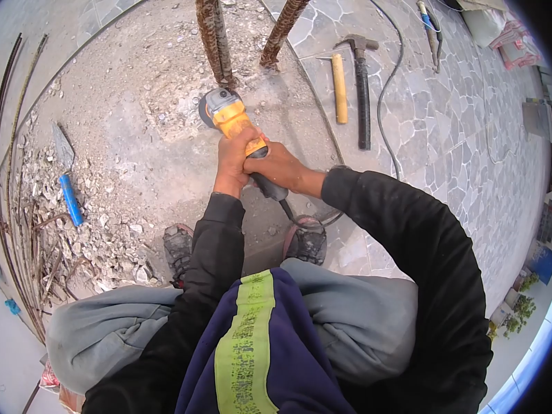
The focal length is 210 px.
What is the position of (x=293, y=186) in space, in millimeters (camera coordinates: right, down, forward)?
(30, -35, 368)

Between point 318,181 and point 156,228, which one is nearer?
point 318,181

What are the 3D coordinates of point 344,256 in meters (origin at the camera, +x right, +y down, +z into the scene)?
(0.200, 0.141, 0.587)

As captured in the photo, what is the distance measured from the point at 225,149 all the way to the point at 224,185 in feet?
0.22

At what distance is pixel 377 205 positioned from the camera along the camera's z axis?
0.28m

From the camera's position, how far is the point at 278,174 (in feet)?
1.19

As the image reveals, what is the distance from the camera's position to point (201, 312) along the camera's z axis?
0.26 meters

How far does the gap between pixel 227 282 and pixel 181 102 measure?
412 mm

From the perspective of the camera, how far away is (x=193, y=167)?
479 millimetres

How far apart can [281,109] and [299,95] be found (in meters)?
0.06

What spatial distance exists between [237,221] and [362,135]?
36.1 cm

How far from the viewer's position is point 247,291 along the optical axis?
0.27m

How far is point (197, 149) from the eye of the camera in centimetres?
46.6

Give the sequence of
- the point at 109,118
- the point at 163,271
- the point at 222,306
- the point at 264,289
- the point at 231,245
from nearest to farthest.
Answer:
the point at 222,306
the point at 264,289
the point at 231,245
the point at 109,118
the point at 163,271

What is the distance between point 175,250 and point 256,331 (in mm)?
399

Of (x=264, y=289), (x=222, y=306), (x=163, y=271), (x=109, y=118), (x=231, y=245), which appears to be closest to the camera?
(x=222, y=306)

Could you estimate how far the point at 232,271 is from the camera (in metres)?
0.34

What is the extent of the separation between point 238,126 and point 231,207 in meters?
0.15

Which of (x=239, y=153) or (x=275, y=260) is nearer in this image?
(x=239, y=153)

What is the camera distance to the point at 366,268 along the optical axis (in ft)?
2.05

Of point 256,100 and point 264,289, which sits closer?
point 264,289

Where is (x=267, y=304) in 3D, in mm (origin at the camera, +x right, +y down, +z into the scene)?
(-8, 116, 236)

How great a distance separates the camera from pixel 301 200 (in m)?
0.54
